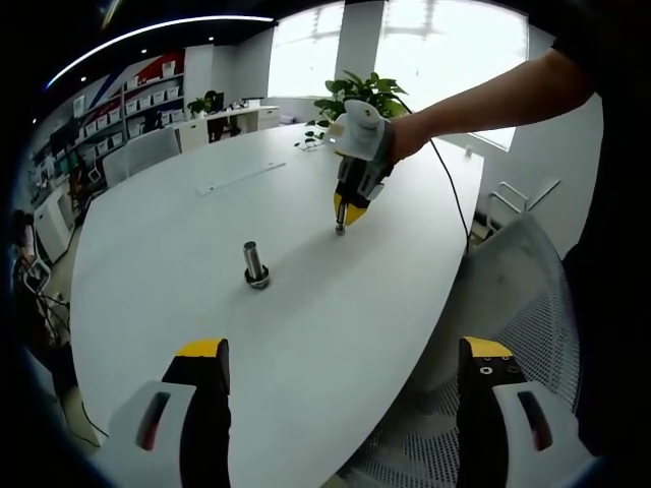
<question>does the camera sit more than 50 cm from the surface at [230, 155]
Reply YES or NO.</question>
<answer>YES</answer>
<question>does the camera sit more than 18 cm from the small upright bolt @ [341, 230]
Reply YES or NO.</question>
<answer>YES</answer>
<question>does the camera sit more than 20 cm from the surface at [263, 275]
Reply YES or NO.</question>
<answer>YES</answer>
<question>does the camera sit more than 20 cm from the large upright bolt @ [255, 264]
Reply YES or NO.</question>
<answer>YES</answer>
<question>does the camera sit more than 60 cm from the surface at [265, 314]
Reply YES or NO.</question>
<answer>NO</answer>
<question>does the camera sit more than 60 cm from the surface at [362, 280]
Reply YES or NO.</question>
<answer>NO</answer>
